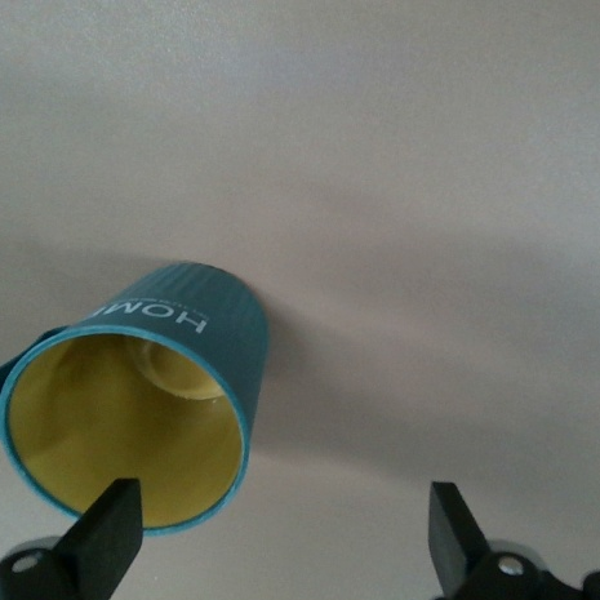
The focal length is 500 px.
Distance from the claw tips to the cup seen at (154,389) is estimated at 0.123m.
